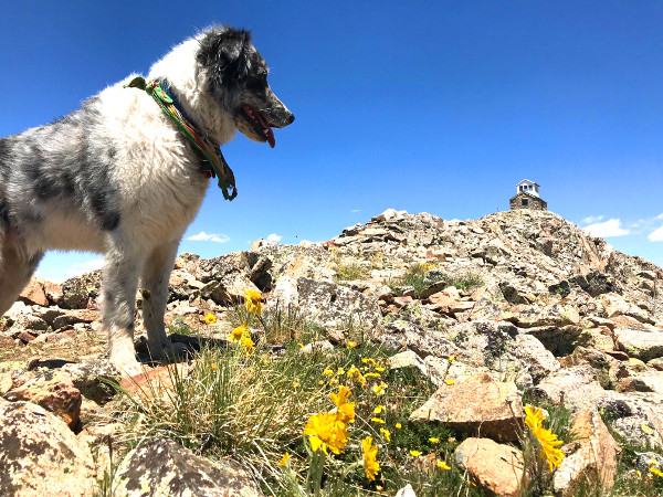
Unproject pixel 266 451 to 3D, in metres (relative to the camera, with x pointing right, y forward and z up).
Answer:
(-0.33, 2.19, -1.03)

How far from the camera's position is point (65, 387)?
229 cm

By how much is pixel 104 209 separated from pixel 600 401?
14.3ft

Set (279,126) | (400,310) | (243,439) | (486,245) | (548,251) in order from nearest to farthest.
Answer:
(243,439), (279,126), (400,310), (486,245), (548,251)

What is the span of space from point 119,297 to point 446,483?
278 centimetres

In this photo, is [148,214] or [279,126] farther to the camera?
[279,126]

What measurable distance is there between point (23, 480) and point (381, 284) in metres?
6.78

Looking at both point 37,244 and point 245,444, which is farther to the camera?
point 37,244

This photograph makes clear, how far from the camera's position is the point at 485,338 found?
458 centimetres

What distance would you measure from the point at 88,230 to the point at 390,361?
277cm

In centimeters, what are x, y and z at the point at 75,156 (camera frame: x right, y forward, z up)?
(-211, 355, 76)

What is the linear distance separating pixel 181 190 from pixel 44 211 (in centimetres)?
119

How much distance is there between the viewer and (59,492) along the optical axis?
1.76m

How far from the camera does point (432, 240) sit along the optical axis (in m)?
16.2

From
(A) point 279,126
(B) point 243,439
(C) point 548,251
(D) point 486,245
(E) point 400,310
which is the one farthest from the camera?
(C) point 548,251

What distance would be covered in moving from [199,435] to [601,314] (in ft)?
24.3

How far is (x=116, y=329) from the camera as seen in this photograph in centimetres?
345

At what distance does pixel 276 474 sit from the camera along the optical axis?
206cm

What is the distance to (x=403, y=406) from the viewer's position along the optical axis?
9.82 ft

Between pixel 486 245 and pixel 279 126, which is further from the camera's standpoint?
pixel 486 245

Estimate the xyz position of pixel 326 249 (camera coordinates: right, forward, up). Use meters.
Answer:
(-0.16, 13.60, -0.02)

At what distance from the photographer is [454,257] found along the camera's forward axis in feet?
44.4

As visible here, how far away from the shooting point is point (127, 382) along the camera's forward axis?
2783mm
